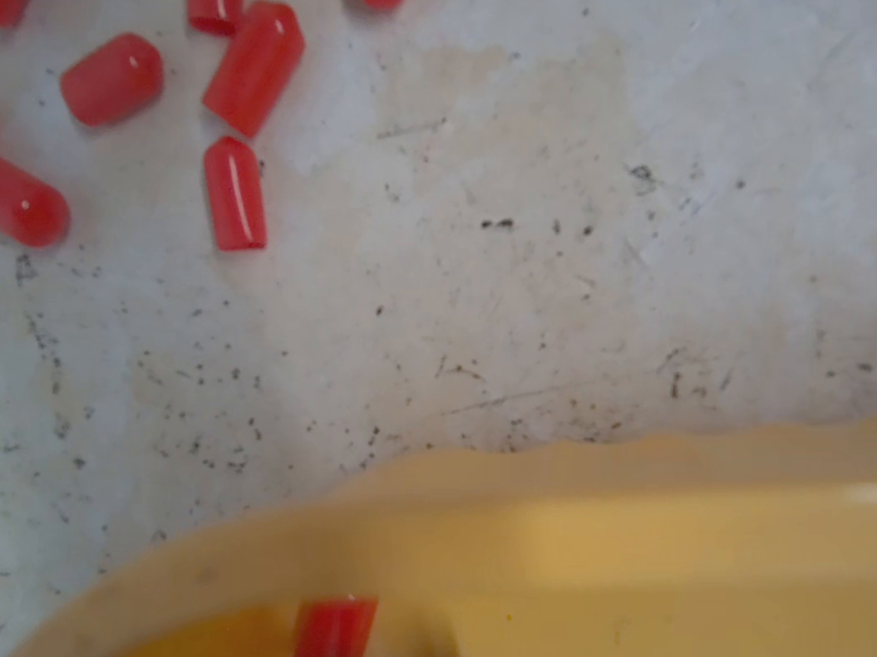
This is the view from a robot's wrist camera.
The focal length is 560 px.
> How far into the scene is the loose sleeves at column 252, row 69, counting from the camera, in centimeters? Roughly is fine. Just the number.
9
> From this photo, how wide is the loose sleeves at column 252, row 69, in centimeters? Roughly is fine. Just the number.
1
